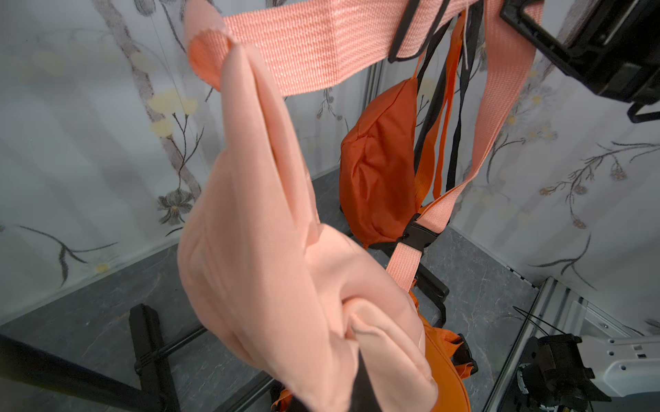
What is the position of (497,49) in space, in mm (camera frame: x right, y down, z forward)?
(138, -124, 197)

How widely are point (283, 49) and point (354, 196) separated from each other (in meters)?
0.299

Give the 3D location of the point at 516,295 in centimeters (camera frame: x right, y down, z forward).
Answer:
(47.5, 22.5, 60.6)

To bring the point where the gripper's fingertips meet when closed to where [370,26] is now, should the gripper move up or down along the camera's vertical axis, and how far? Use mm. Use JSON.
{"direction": "up", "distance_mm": 138}

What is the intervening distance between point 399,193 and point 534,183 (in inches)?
17.58

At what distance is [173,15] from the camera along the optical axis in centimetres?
43.0

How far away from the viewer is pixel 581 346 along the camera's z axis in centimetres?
36.3

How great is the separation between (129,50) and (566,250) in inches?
42.05

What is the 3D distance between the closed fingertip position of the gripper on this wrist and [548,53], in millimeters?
235

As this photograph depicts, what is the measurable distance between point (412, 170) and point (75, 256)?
0.732 m

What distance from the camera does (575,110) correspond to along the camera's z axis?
494mm

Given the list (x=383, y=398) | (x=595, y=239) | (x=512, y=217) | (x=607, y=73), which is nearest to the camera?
(x=383, y=398)

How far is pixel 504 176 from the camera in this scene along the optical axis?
2.105 feet

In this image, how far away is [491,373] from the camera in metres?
0.478

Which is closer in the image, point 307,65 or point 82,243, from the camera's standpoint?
point 307,65

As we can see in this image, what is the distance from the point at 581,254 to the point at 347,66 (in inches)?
31.50

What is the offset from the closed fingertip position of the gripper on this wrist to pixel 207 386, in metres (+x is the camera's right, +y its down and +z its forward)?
(-0.228, 0.254, 0.315)

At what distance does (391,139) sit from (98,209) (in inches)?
24.88

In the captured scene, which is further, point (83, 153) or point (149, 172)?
point (149, 172)

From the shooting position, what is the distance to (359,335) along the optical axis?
95 millimetres

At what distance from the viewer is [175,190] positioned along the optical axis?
23.54 inches

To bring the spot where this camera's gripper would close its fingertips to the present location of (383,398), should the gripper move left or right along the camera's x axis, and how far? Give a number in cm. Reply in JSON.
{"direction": "right", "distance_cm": 2.1}

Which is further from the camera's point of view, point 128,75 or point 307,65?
point 128,75

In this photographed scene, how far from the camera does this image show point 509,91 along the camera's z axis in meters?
0.209

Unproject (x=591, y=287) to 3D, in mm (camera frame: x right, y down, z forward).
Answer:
(668, 205, 601)

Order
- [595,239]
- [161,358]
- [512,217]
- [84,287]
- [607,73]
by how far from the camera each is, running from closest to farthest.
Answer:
1. [607,73]
2. [161,358]
3. [84,287]
4. [595,239]
5. [512,217]

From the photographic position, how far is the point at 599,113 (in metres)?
0.472
